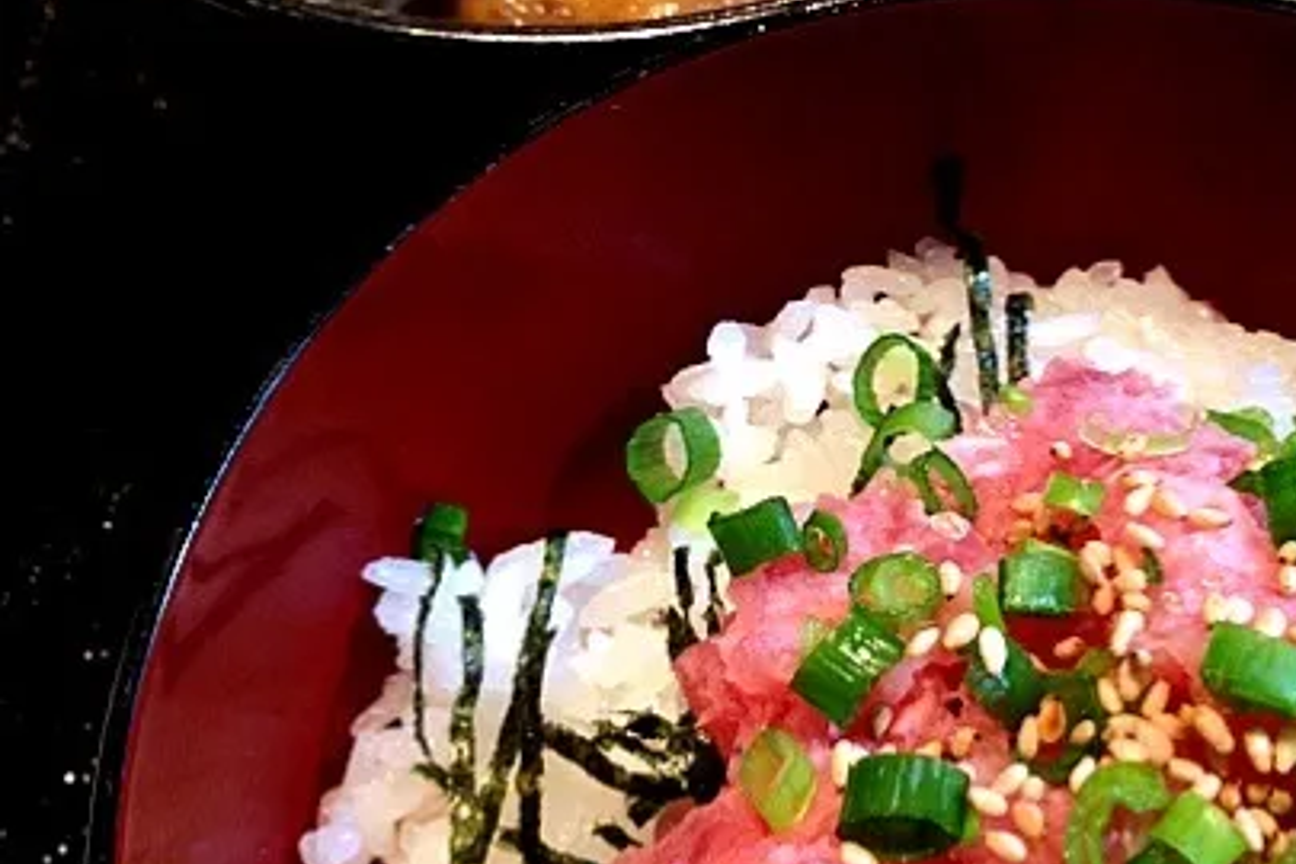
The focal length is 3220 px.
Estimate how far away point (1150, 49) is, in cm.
31.1
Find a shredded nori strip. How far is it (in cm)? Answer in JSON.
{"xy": [974, 273], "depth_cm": 32.4}
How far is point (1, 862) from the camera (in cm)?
31.4
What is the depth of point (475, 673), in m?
0.300
